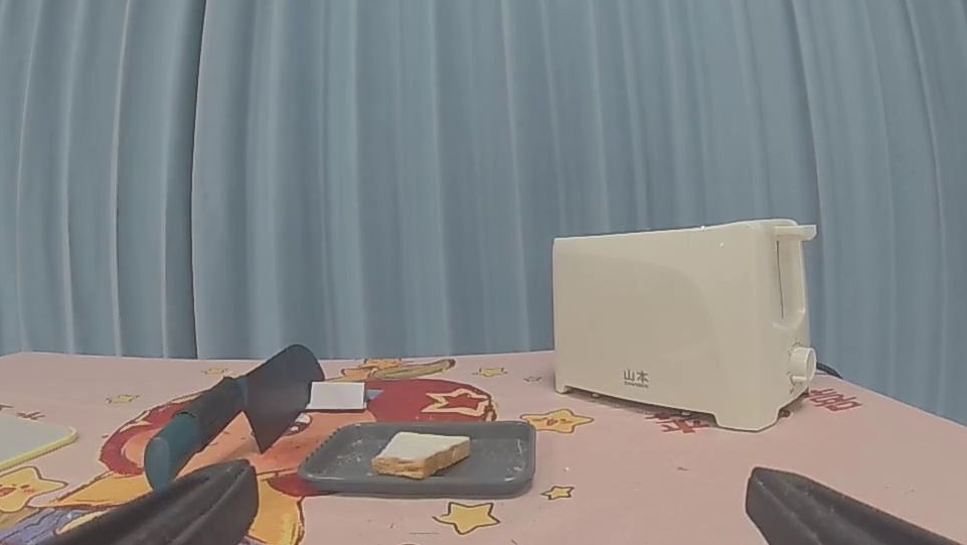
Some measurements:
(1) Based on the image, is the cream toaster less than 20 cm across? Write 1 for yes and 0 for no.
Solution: 1
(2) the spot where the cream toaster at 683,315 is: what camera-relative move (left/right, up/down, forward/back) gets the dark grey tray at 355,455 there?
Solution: 25.2 cm right, 9.4 cm up, 5.3 cm forward
